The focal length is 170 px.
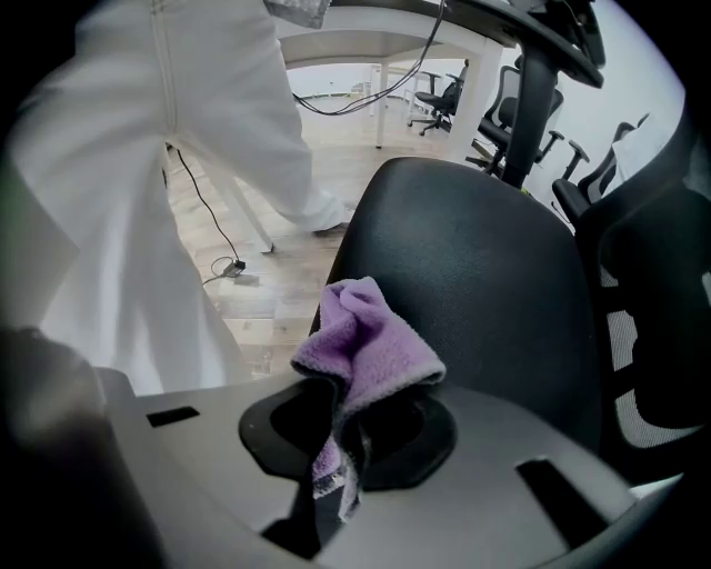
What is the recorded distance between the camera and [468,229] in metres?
0.17

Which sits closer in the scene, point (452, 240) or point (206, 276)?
point (452, 240)

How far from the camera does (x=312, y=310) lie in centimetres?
58.3

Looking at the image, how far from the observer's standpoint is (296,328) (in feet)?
1.82

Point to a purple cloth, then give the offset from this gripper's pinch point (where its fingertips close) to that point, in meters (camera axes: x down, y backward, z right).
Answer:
[372,335], offset (-0.022, 0.008, 0.017)

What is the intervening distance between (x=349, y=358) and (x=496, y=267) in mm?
177

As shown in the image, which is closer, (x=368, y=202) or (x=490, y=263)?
(x=490, y=263)

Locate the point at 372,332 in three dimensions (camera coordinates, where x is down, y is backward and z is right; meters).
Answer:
(0.030, -0.099, 0.010)

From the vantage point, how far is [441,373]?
0.233ft

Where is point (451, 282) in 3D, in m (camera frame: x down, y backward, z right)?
(0.000, -0.146, 0.090)

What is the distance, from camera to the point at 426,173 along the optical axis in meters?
0.21

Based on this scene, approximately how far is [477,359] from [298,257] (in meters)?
0.69

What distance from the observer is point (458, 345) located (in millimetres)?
125

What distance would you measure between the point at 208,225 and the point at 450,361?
129.5 cm

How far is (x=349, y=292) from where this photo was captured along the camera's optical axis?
0.392 feet

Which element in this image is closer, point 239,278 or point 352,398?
point 352,398

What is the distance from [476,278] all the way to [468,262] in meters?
0.02

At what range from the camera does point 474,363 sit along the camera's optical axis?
11.8cm
